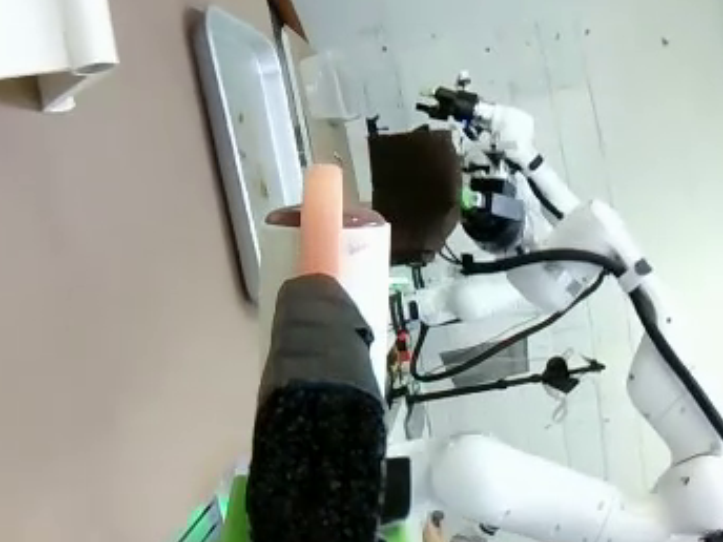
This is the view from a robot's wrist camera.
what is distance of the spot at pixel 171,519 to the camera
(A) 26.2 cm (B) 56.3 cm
(B)

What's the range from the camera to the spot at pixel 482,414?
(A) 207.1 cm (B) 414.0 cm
(B)

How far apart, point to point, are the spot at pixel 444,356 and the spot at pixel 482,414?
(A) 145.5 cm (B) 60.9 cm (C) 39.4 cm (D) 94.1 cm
(A)

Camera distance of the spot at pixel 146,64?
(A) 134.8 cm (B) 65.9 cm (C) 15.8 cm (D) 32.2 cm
(B)

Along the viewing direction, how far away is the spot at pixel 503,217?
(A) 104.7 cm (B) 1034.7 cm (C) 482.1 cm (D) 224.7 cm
(A)

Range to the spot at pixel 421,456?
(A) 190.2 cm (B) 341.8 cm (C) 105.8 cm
(C)

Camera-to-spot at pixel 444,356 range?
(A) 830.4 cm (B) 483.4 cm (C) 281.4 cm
(C)

